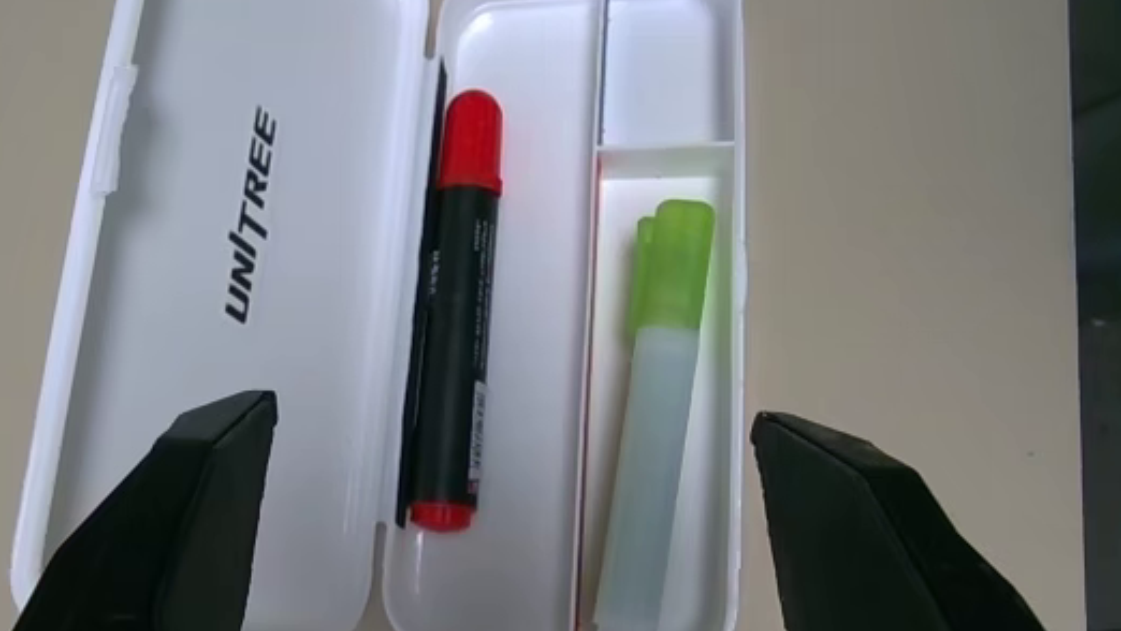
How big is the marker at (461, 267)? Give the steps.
Actual span: about 12.4 cm
Opposite edges: (442, 531), (474, 90)
Span in pixels = sqrt((474 - 442)^2 + (531 - 90)^2) = 442 px
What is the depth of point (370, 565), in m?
0.214
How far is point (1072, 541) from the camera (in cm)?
19.2
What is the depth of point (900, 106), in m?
0.225
